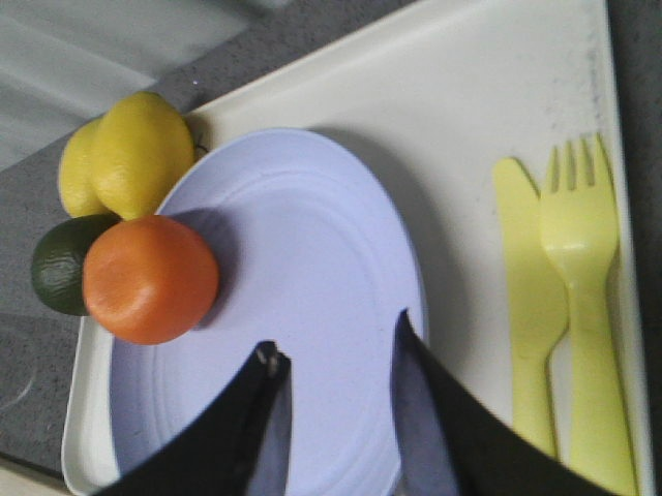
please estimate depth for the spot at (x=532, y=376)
184 millimetres
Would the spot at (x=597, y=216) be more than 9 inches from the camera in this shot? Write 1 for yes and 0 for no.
0
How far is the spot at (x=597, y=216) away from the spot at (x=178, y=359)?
248 millimetres
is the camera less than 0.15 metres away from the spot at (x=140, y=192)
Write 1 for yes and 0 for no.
0
